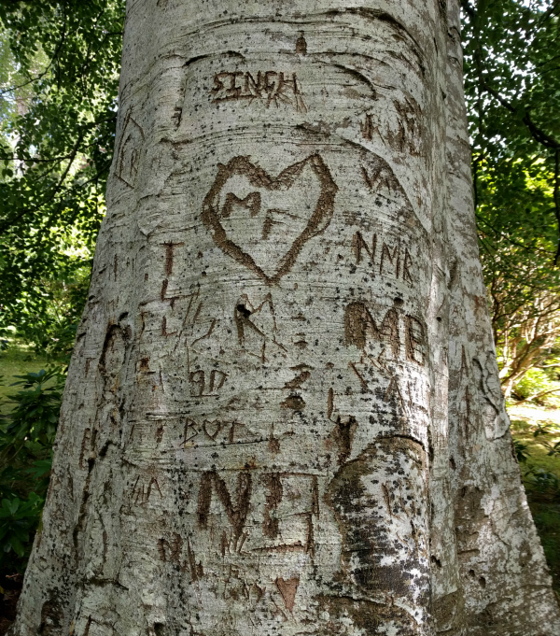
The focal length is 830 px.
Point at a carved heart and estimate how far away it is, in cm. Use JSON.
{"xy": [258, 226], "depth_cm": 166.4}
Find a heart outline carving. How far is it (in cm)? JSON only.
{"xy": [270, 185], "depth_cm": 168.6}
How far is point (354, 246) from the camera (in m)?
1.678
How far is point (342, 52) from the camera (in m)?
1.771
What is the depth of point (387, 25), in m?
1.844
